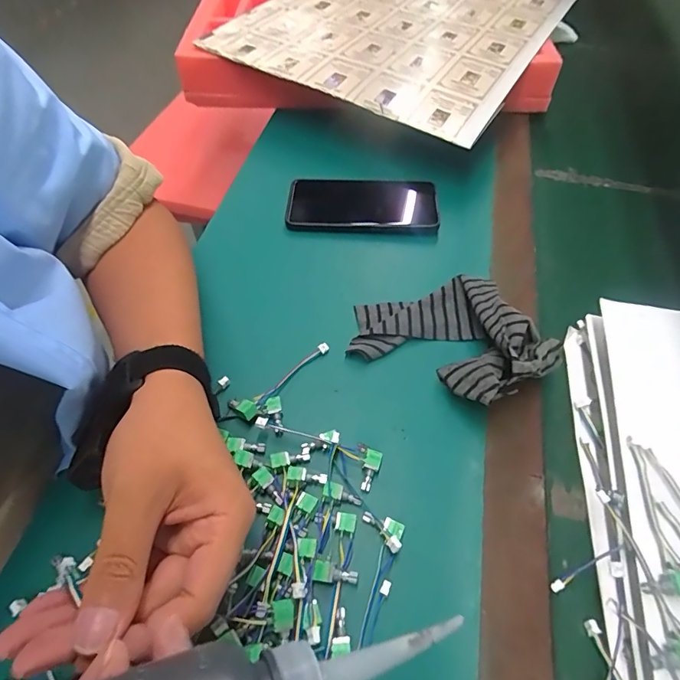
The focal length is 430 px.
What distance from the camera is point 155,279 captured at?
13.91 inches

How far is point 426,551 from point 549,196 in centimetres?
48.9

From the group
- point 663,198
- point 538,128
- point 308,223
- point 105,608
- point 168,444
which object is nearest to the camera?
point 105,608

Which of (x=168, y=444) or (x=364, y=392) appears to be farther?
(x=364, y=392)

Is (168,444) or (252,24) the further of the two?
(252,24)

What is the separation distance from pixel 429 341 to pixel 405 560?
0.179 m

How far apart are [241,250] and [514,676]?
42.9 centimetres

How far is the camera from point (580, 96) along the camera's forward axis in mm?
895

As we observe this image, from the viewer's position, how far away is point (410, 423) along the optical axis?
1.128 ft

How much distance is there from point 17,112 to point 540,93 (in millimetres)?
608

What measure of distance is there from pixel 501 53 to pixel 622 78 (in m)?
0.422

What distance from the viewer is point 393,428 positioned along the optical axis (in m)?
0.341

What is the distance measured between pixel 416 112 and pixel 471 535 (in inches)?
17.70

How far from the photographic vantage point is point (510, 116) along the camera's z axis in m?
0.612

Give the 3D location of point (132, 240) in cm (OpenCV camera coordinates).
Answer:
(-17.0, -8.2, 35.5)

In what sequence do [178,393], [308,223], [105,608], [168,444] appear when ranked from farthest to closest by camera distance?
[308,223]
[178,393]
[168,444]
[105,608]

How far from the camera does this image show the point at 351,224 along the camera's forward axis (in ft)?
1.519

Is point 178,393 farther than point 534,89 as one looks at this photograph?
No

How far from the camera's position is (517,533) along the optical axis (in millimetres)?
299

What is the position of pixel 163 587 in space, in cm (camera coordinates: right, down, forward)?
(-8.2, 11.5, 20.3)

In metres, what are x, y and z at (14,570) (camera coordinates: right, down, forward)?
(-0.206, 0.145, 0.274)

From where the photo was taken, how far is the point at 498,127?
2.012 ft

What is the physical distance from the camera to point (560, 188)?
1.839ft
